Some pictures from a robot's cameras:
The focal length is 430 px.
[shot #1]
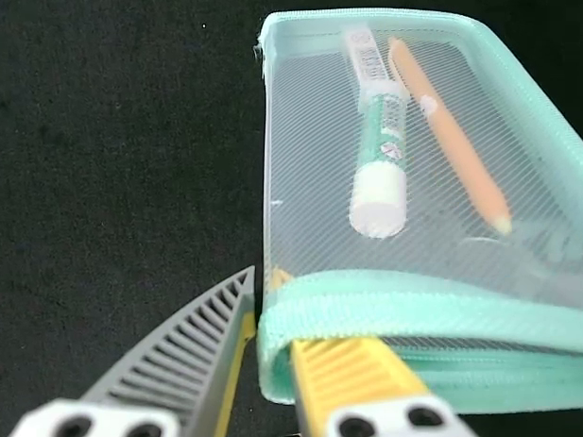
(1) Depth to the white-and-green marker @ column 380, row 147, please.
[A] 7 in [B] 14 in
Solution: A
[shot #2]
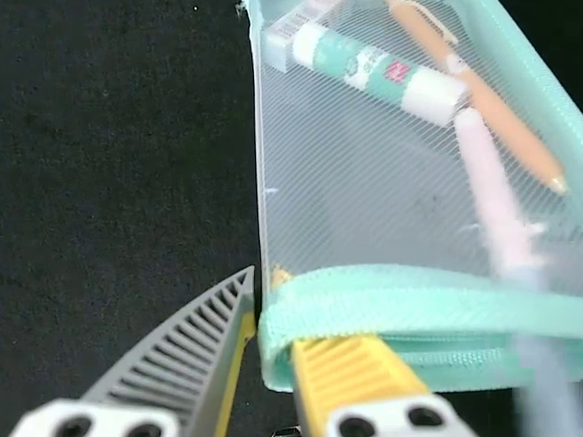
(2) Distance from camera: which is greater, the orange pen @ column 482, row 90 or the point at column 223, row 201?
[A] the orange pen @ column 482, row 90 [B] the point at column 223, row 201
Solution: B
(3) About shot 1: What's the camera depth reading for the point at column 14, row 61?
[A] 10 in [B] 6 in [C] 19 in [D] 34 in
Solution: A
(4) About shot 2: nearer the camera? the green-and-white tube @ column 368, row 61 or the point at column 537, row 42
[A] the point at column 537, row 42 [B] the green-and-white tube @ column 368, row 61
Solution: B
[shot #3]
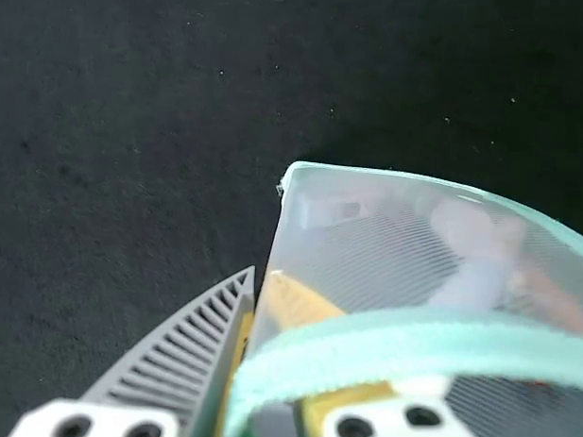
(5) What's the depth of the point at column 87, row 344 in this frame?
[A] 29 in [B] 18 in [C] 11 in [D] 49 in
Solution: C
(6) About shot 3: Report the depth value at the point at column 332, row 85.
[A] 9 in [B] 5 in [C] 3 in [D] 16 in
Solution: A
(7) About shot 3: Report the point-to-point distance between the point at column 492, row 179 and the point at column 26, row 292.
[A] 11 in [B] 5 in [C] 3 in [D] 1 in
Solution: A
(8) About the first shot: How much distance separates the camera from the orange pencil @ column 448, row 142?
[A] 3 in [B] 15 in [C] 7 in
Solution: C
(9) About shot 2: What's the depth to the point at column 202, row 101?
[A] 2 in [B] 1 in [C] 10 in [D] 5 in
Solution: C
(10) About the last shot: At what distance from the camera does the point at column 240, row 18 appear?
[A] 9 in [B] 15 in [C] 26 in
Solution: A
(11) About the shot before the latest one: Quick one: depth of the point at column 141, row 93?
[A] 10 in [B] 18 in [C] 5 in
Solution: A
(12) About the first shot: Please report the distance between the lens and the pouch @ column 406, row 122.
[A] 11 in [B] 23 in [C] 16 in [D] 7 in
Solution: D
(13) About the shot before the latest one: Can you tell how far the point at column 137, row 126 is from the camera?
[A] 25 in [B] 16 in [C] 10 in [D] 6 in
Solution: C
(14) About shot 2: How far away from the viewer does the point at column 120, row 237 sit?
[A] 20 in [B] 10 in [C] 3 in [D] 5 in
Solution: B
